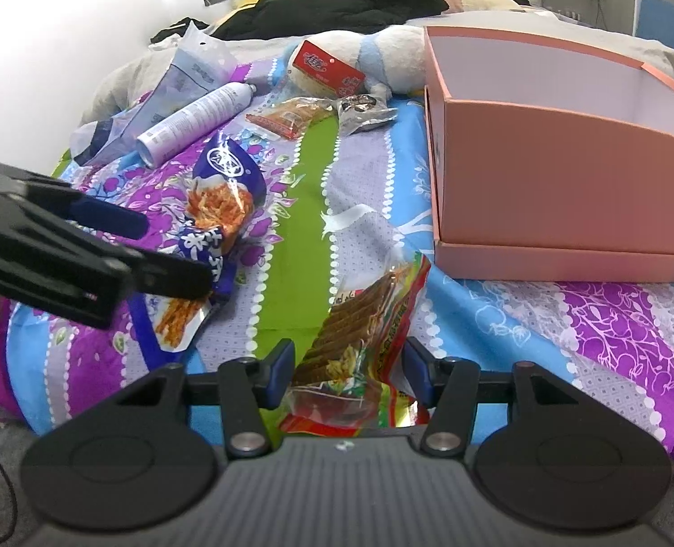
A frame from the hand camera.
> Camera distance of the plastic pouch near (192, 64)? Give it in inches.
The depth is 16.5 in.
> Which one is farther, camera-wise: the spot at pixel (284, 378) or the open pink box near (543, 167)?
The open pink box near (543, 167) lies farther out.
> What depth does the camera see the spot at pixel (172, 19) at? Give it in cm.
Roughly 152.0 cm.
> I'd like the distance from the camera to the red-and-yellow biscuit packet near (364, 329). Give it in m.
It's 0.126 m away.
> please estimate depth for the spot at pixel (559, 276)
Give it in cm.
About 18.8 cm from the camera.
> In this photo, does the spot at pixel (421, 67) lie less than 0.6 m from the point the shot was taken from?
yes
